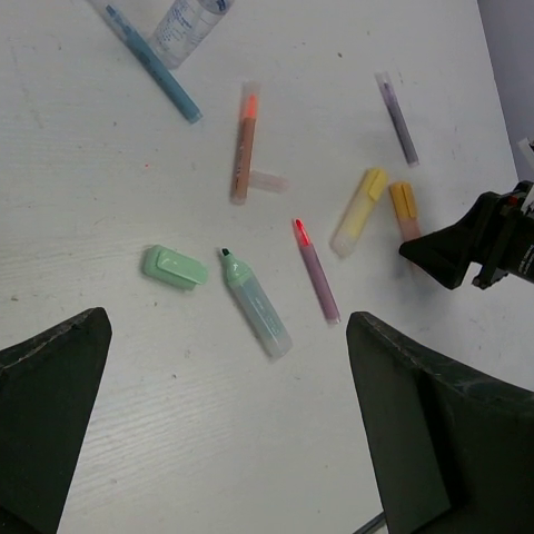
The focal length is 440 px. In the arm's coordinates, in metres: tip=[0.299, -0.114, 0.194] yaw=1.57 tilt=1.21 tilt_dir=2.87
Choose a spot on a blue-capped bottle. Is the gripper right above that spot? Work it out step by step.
Blue-capped bottle: pixel (189, 21)
Where the gripper would land: (82, 345)
Gap right in the image ~ 0.035 m
Gap up in the image ~ 0.226 m
Image right, in the arm's axes = (cos(yaw), sin(yaw)) = (cos(1.57), sin(1.57)) = (0.001, 1.000)
Image up, in the arm's axes = (-sin(yaw), cos(yaw)) = (-1.000, 0.001)
Move = gap right * image right + gap up * image up = 0.035 * (0.001, 1.000) + 0.226 * (-1.000, 0.001) = (-0.226, 0.035) m
Target = tip + move = (0.299, -0.114) + (-0.226, 0.035) = (0.073, -0.079) m
Length of the move = sqrt((-0.226)**2 + 0.035**2) = 0.229 m
Lined up (within 0.02 m)? 0.229 >= 0.02, so no
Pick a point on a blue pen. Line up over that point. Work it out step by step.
Blue pen: pixel (191, 114)
Where the gripper would land: (82, 345)
Gap right in the image ~ 0.067 m
Gap up in the image ~ 0.191 m
Image right, in the arm's axes = (cos(yaw), sin(yaw)) = (cos(1.57), sin(1.57)) = (0.001, 1.000)
Image up, in the arm's axes = (-sin(yaw), cos(yaw)) = (-1.000, 0.001)
Move = gap right * image right + gap up * image up = 0.067 * (0.001, 1.000) + 0.191 * (-1.000, 0.001) = (-0.191, 0.067) m
Target = tip + move = (0.299, -0.114) + (-0.191, 0.067) = (0.108, -0.047) m
Length of the move = sqrt((-0.191)**2 + 0.067**2) = 0.202 m
Already lined up (within 0.02 m)? 0.202 >= 0.02, so no
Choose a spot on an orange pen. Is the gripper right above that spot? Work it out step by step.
Orange pen: pixel (251, 89)
Where the gripper would land: (82, 345)
Gap right in the image ~ 0.130 m
Gap up in the image ~ 0.242 m
Image right, in the arm's axes = (cos(yaw), sin(yaw)) = (cos(1.57), sin(1.57)) = (0.001, 1.000)
Image up, in the arm's axes = (-sin(yaw), cos(yaw)) = (-1.000, 0.001)
Move = gap right * image right + gap up * image up = 0.130 * (0.001, 1.000) + 0.242 * (-1.000, 0.001) = (-0.242, 0.130) m
Target = tip + move = (0.299, -0.114) + (-0.242, 0.130) = (0.057, 0.016) m
Length of the move = sqrt((-0.242)**2 + 0.130**2) = 0.275 m
Lined up (within 0.02 m)? 0.275 >= 0.02, so no
